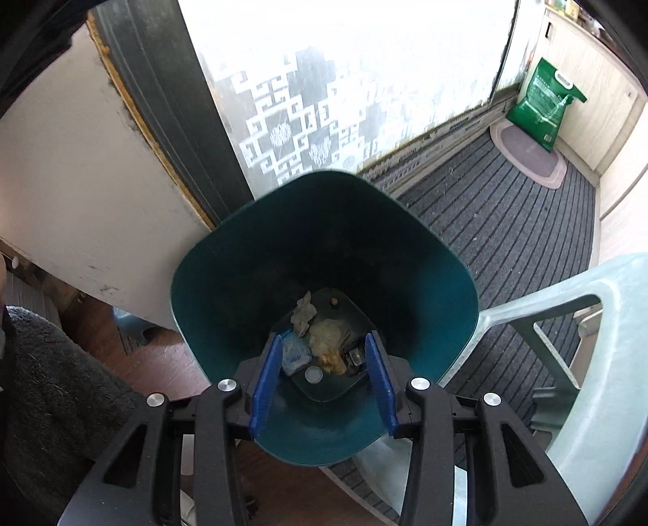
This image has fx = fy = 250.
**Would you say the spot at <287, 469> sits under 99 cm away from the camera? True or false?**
true

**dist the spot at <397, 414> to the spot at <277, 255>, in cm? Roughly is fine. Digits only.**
27

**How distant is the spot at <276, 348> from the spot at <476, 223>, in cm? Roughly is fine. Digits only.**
61

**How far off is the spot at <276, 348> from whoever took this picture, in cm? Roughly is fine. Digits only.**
10

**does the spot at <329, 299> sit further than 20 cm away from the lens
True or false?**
true

